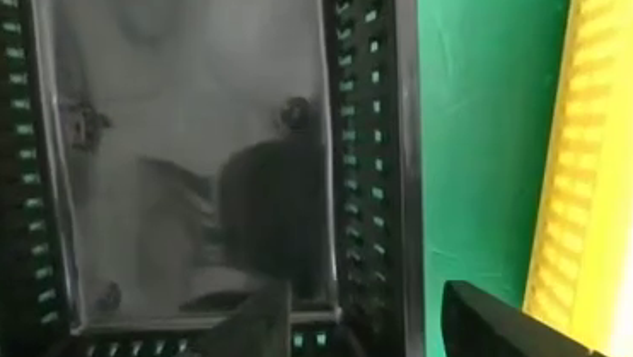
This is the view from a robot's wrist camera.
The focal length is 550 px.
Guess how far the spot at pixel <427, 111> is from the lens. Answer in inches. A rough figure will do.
7 inches
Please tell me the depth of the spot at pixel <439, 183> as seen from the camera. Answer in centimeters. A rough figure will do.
18 centimeters
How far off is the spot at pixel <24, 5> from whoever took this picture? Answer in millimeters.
165 millimeters
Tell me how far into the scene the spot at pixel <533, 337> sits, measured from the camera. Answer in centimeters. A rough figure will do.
8 centimeters
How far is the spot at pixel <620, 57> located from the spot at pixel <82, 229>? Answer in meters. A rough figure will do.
0.16 meters
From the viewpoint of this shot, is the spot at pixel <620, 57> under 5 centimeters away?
no
